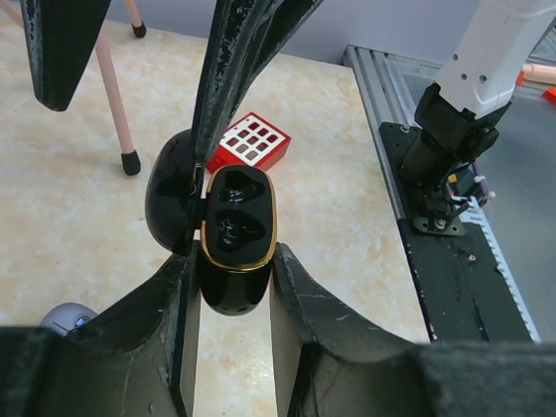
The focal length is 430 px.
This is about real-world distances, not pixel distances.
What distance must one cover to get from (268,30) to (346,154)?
1.602ft

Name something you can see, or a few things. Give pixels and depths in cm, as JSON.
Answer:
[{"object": "charging case", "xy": [239, 221], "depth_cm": 12.8}]

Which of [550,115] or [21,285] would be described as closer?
[21,285]

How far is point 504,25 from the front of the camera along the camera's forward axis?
39.8 cm

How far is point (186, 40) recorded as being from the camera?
2.191ft

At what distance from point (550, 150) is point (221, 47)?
0.797m

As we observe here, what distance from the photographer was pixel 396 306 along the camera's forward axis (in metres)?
0.468

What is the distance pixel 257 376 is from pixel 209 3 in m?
0.585

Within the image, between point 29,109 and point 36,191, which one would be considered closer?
point 36,191

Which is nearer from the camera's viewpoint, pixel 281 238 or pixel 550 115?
pixel 281 238

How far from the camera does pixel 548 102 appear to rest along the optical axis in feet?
2.796

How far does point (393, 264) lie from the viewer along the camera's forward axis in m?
0.502

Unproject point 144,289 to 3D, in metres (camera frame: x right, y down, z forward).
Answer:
(-0.031, 0.019, 0.097)

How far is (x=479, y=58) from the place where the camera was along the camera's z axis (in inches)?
17.09

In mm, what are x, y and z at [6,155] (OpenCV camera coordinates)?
(-296, -58, 437)

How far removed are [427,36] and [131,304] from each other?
2.739 ft

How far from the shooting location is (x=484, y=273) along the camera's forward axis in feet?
1.725

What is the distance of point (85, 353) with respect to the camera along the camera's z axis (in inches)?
1.61
